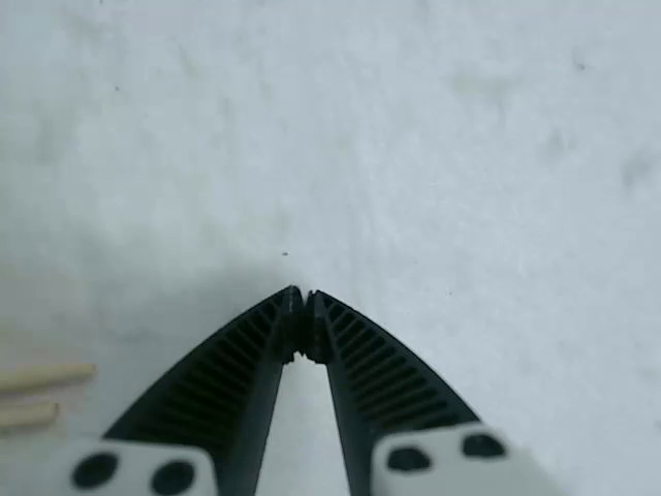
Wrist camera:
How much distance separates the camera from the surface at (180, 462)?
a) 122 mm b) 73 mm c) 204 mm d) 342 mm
b
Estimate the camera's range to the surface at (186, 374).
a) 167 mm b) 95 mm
b
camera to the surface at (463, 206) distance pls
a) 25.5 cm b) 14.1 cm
b
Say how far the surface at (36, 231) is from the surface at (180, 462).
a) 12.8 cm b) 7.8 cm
b
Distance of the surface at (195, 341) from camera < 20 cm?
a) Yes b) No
a
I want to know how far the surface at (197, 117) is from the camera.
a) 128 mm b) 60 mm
a
